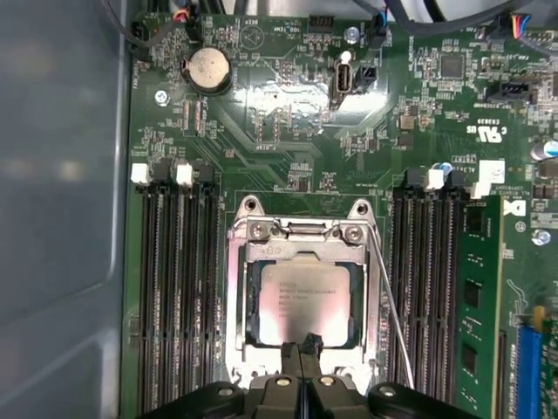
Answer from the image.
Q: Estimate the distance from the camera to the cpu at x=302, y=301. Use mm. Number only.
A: 168
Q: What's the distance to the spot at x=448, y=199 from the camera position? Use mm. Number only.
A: 166
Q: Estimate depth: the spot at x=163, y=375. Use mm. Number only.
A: 174
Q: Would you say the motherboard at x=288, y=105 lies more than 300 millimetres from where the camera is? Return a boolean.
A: false
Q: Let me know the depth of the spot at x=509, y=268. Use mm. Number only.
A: 178
